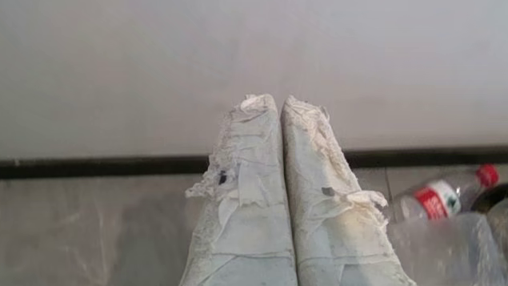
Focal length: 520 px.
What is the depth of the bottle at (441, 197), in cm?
80.0
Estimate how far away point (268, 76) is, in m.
0.649
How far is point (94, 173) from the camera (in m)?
0.826
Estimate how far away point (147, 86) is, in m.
0.657
